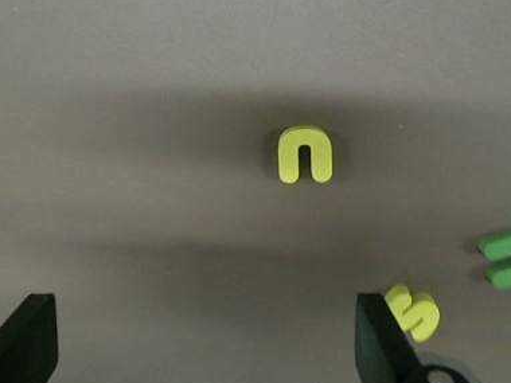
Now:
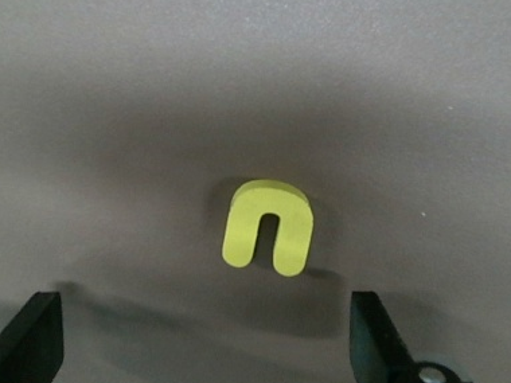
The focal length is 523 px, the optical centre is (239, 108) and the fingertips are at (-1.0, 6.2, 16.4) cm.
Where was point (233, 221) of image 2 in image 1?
[281, 153]
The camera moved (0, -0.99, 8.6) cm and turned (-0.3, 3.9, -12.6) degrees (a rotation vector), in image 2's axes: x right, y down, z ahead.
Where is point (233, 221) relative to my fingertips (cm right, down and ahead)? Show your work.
Same point in image 1: (281, 153)
Lens distortion: small
With the camera's turn undone = (281, 153) rotated by (0.3, -3.9, 12.6) degrees = (235, 154)
Parallax in y = 154 - 221 = -67 px
Pixels from centre = 154 - 108 = 46 px
Depth = (focal length · move down - pixels from centre · move ahead) / parallax = (523 · (-0.99) - 46 · 8.6) / (-67) = (-517.77 - 395.6) / (-67) = -913.37 / (-67) = 13.6 cm
Right of the camera = (x - centre x) · depth / focal length = (233 - 239) · 13.6 / 523 = -0.2 cm
Down from the camera = (y - centre y) · depth / focal length = (221 - 108) · 13.6 / 523 = 2.9 cm
From the fingertips = (right, down, depth) - fingertips = (-0.2, 2.9, 13.6) - (-1.0, 6.2, 16.4) = (0.8, -3.3, -2.8) cm
Between the fingers? no
